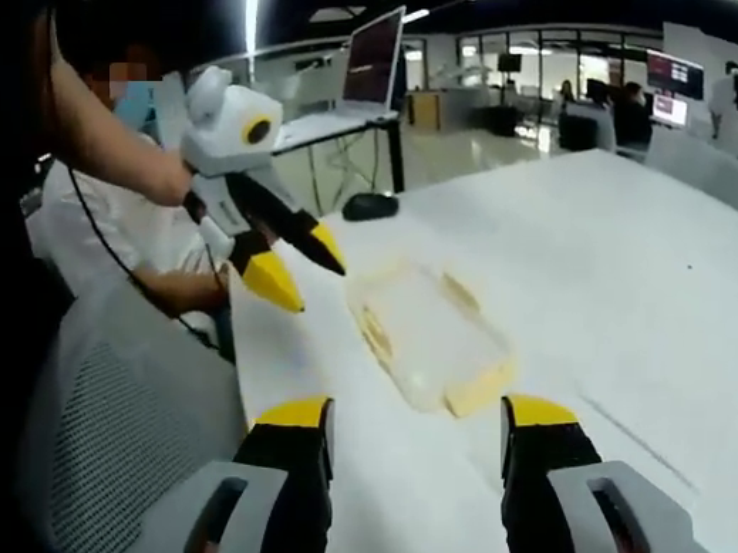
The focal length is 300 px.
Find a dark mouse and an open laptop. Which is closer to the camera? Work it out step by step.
Dark mouse: at (370, 205), depth ≈ 50.6 cm
Open laptop: at (374, 57), depth ≈ 57.7 cm
Compare the depths: 50.6 < 57.7
Answer: dark mouse
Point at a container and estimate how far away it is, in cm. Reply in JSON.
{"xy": [425, 333], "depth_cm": 29.0}
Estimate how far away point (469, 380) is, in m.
0.241
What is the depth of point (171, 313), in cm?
42.7
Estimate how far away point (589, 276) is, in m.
0.342
